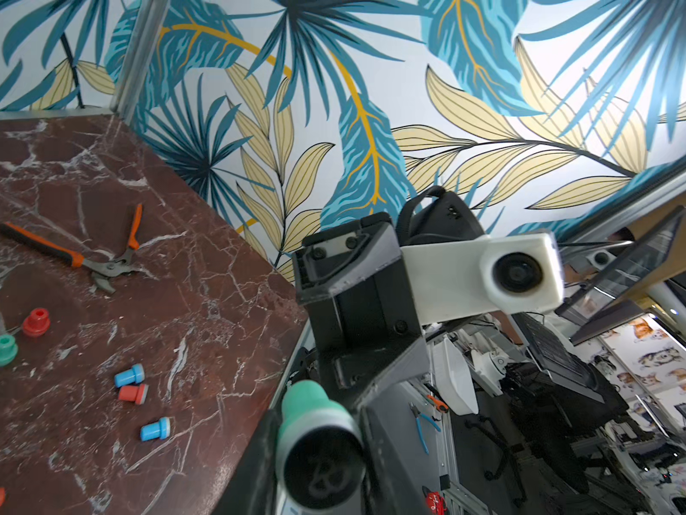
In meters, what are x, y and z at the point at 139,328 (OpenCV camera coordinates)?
(-0.347, 0.112, 0.460)

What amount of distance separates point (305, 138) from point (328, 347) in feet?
2.011

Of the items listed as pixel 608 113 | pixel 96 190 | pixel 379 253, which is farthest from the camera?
pixel 608 113

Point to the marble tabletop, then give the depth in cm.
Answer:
(197, 313), 55.5 cm

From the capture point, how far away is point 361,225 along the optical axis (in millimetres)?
190

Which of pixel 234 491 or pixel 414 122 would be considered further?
pixel 414 122

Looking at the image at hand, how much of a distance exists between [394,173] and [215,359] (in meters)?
0.542

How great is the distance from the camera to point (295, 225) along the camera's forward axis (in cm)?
81.2

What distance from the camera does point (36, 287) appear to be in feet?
1.271

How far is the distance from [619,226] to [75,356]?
100.4 cm

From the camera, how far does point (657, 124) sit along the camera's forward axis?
1.911ft

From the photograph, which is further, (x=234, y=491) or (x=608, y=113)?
(x=608, y=113)

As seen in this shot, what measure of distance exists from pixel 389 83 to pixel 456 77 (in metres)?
0.130

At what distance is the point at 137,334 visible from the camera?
45.3 centimetres

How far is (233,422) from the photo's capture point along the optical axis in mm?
488

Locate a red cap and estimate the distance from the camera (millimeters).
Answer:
[36,322], 344 millimeters

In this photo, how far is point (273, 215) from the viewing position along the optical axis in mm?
809

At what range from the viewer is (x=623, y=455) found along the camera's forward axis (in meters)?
2.301

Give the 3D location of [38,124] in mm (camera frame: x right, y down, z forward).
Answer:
(-618, -252, 530)
